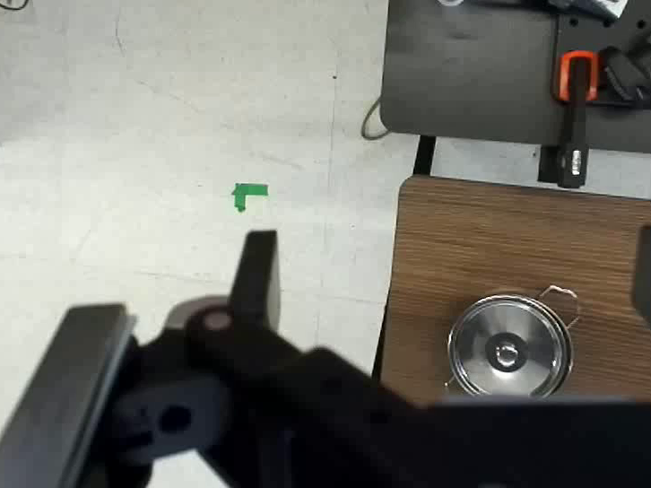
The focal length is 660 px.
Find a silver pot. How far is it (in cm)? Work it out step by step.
Pixel: (510, 337)
Edge pixels: (448, 338), (571, 342)
Span in pixels = √((571 - 448)² + (342 - 338)²) = 123 px
True span ≈ 10.7 cm
Depth = focal length × true span / span in pixels = 660 × 10.7 / 123 = 57.4 cm
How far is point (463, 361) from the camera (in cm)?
59.4
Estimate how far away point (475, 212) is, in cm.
61.8
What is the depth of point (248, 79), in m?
1.434
